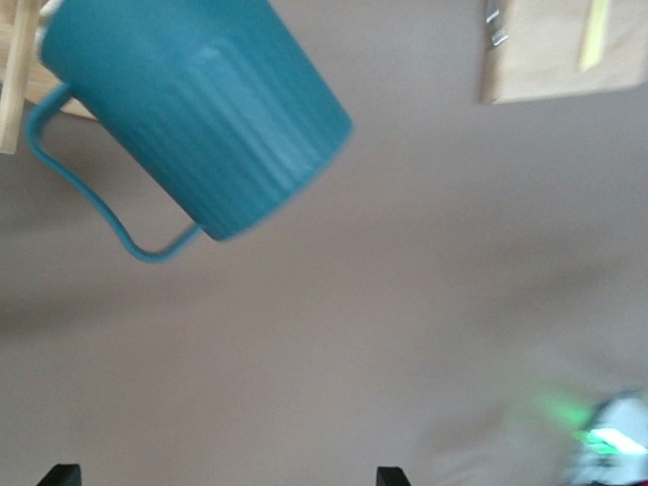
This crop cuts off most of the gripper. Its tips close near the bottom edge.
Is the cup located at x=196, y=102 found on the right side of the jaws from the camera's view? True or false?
False.
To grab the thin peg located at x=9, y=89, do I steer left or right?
Left.
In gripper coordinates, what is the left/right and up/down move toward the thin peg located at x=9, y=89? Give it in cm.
Left by 10.9 centimeters, then up by 14.9 centimeters.
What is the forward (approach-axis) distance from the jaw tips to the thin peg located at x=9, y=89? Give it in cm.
8.2 centimeters.
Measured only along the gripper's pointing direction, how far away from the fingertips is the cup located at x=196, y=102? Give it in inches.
0.4 inches.
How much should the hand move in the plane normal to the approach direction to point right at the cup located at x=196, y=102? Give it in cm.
Left by 1.1 centimeters, then up by 12.2 centimeters.
